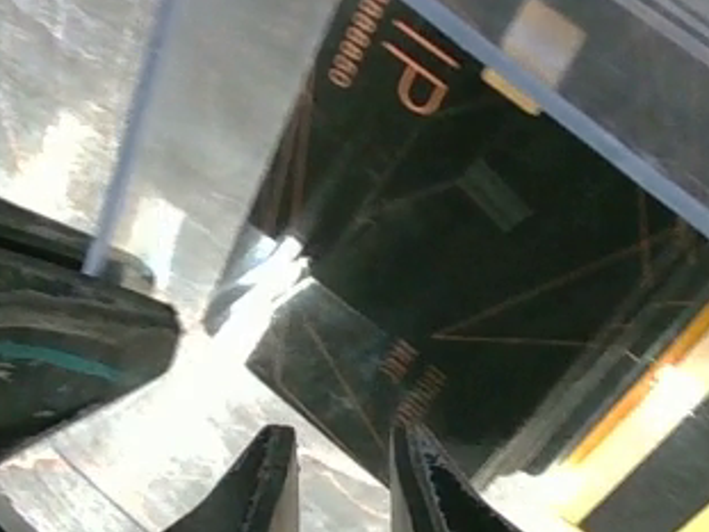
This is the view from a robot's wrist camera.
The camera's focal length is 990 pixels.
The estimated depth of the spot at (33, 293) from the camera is 11 centimetres.
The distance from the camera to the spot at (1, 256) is 11 centimetres.
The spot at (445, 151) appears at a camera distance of 13 centimetres.
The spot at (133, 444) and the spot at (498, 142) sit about 16 centimetres from each other.
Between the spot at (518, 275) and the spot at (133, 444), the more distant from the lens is the spot at (133, 444).
